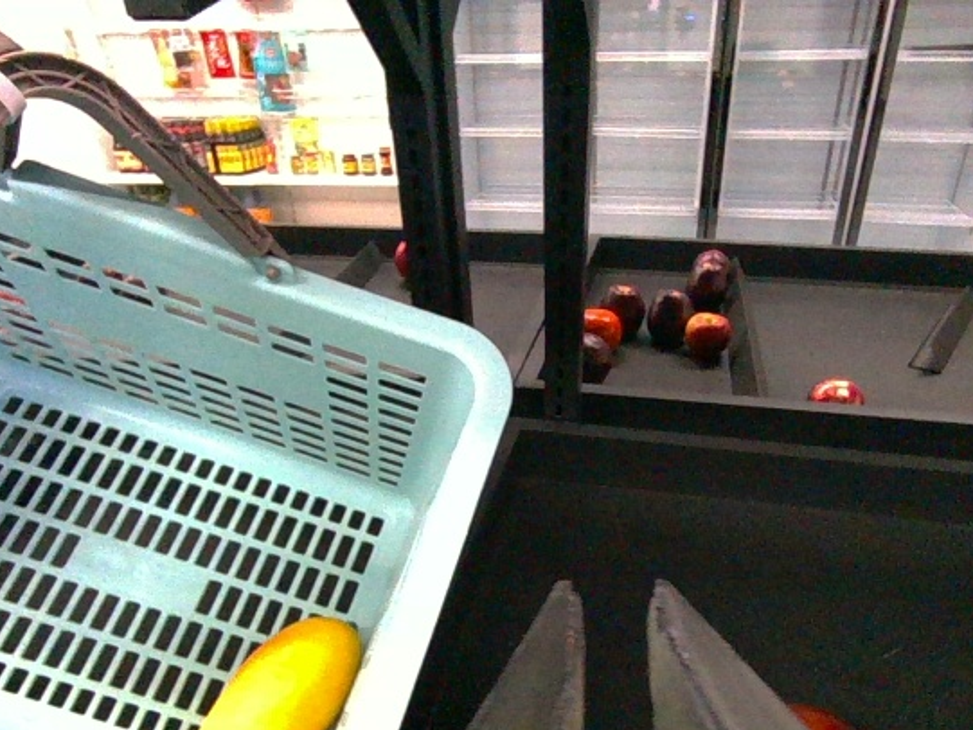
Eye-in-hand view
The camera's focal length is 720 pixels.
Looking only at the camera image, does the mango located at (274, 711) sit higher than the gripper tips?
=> no
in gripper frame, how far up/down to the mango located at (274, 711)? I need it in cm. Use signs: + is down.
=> 24.4
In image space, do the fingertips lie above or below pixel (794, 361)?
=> below
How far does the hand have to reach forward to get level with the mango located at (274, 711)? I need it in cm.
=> 17.9
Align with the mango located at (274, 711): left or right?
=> left
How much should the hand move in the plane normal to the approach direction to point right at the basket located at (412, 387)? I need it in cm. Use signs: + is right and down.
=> -7.4, 9.2
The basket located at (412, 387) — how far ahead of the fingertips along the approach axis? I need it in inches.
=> 10.1
